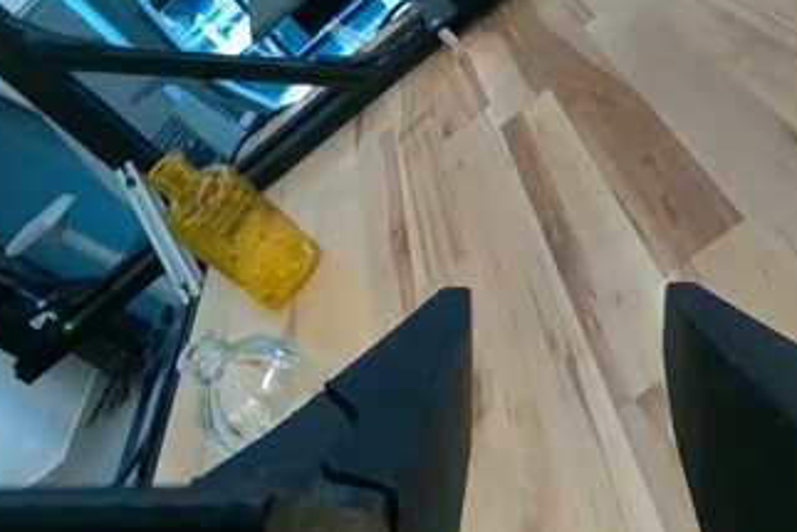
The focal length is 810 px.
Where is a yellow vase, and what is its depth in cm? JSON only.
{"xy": [233, 228], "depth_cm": 56.8}
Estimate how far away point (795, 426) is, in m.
0.067
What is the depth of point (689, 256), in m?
0.355
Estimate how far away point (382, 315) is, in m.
0.490
